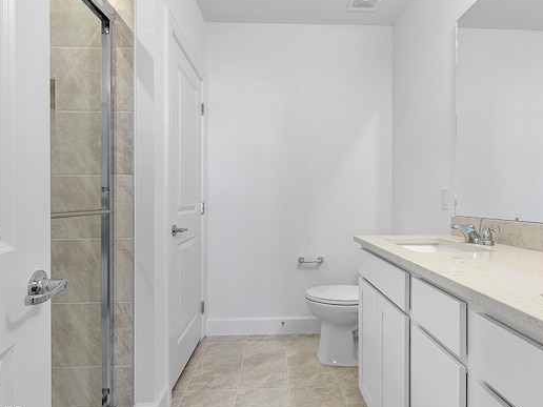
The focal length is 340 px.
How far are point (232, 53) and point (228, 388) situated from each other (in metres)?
2.34

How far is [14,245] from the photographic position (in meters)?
0.70

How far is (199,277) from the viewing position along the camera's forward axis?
8.06 ft

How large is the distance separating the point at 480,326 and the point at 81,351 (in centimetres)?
141

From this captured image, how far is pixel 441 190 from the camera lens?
1.90m

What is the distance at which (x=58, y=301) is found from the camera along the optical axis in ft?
4.08

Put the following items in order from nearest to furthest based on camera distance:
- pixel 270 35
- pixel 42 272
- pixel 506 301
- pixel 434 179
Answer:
pixel 506 301, pixel 42 272, pixel 434 179, pixel 270 35

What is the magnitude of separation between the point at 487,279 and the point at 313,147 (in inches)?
77.7

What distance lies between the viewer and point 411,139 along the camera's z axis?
2.28 m

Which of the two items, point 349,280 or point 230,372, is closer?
point 230,372

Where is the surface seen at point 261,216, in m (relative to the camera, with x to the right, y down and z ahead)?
(-0.07, 0.10, 2.66)

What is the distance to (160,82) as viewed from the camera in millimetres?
1632

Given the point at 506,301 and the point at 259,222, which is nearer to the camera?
the point at 506,301

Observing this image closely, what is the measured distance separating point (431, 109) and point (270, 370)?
6.18 feet

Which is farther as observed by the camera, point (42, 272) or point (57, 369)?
point (57, 369)

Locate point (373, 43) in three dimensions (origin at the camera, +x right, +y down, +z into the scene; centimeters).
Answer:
(81, -127, 262)

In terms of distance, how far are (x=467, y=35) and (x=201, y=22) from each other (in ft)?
5.95

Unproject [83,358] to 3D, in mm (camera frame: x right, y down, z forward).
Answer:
(-749, 619, 1387)

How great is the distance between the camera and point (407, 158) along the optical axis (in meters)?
2.35

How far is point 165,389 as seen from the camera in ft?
5.53

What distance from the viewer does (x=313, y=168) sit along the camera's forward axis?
2.65 m

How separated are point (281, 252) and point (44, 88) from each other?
6.78ft

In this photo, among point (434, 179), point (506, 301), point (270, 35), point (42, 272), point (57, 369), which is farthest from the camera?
point (270, 35)
